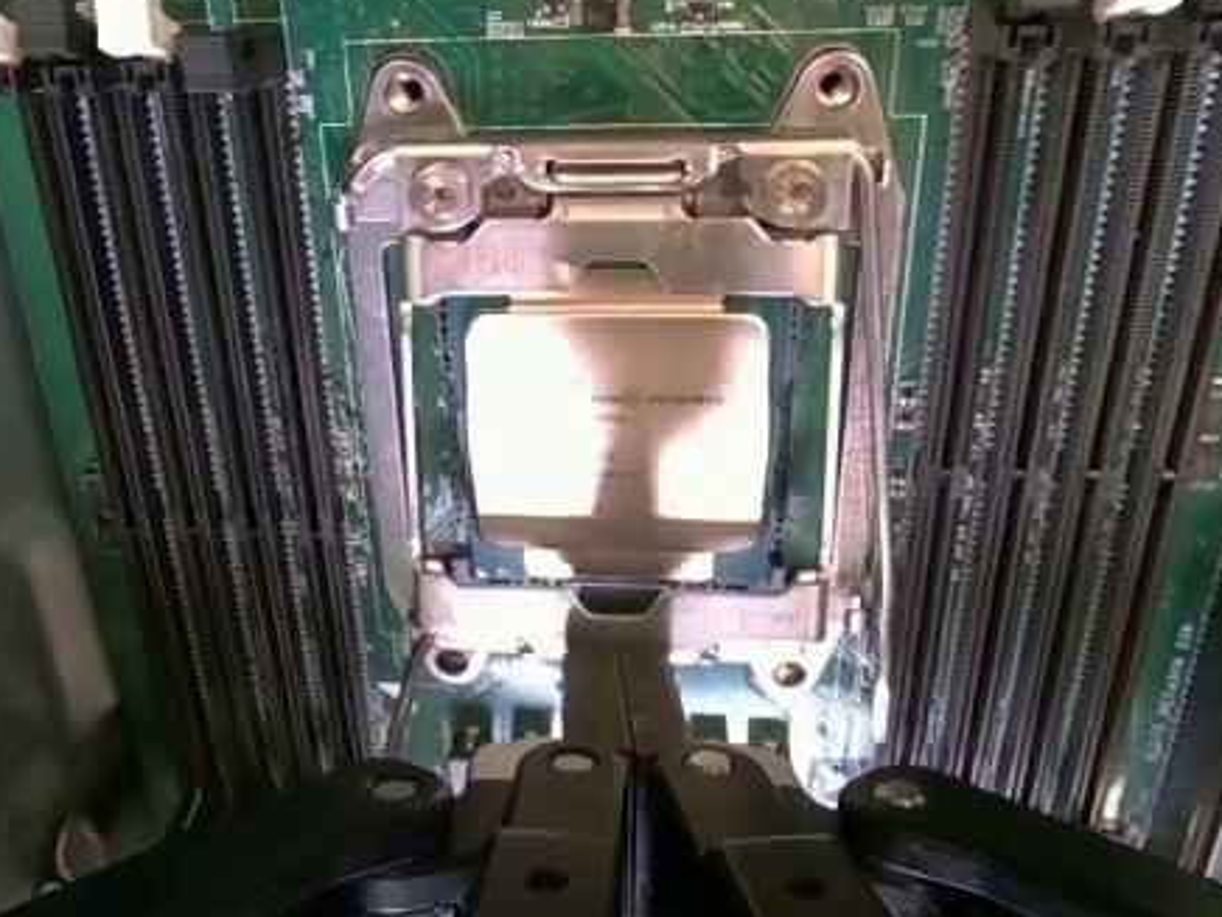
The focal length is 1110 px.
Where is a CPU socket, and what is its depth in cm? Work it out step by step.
Pixel: (626, 326)
Opposite edges: (358, 359), (884, 346)
Apparent size = sqrt((884 - 358)^2 + (359 - 346)^2) = 526 px
True size: about 7.6 cm
Depth = focal length * true size / apparent size = 1110 * 7.6 / 526 = 16.0 cm
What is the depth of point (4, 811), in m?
0.177
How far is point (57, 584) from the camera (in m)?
0.190
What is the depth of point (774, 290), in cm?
14.9
